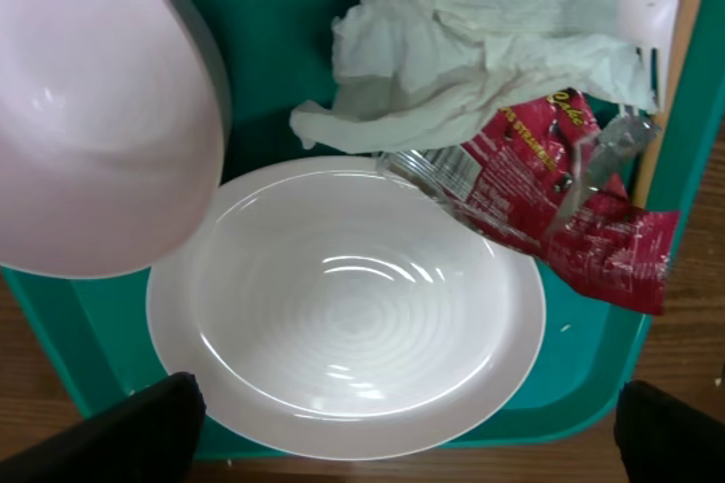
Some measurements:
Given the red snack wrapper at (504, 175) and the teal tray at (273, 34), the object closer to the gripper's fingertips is the red snack wrapper.
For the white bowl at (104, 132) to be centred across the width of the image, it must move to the right.
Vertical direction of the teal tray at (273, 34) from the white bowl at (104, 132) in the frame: up
